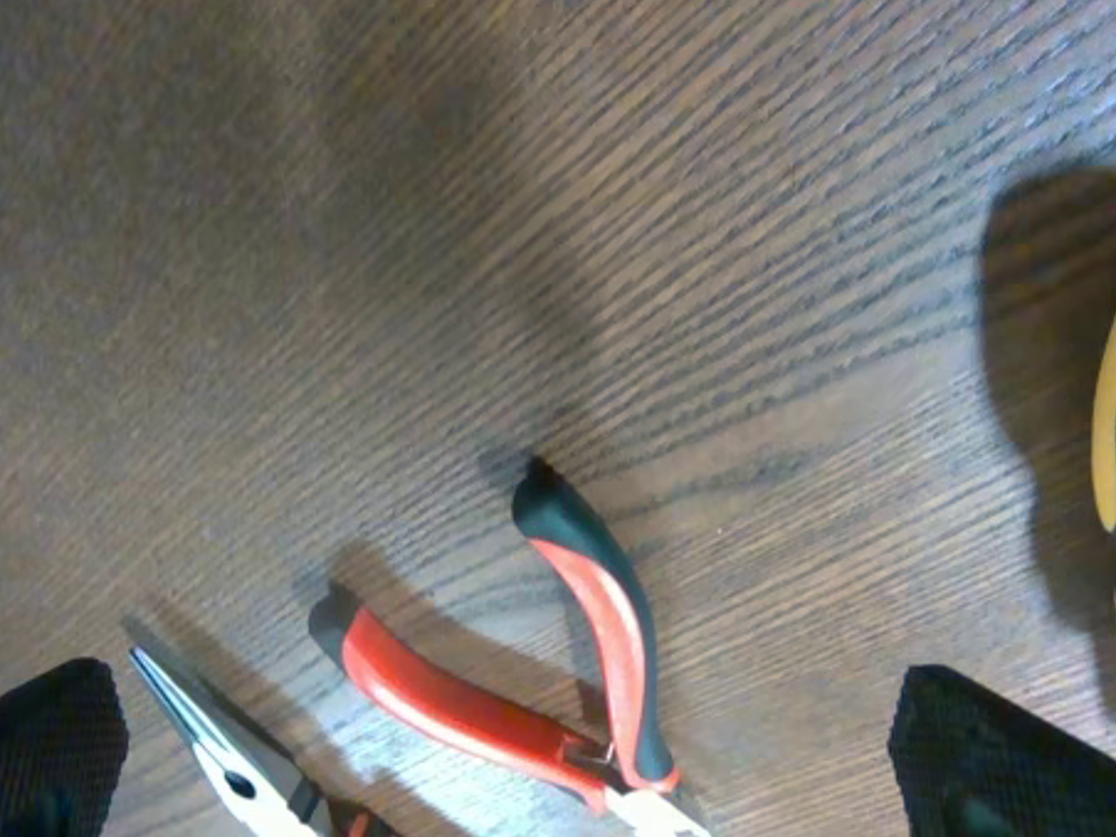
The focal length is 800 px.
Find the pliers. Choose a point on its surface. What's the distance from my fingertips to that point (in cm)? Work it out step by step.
Where the fingertips would meet: pixel (504, 703), depth: about 9.5 cm
Pliers: pixel (270, 793), depth: about 20.7 cm
Ahead = object depth - fingertip depth = 20.7 - 9.5 = 11.2 cm
Right of the fingertips: about -6.1 cm
Down from the fingertips: about 6.5 cm
Total distance = sqrt(ahead^2 + right^2 + down^2) = sqrt(11.2^2 + (-6.1)^2 + 6.5^2) = 14.3 cm
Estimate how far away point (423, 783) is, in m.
0.213
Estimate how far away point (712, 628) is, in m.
0.171
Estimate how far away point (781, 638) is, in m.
0.168
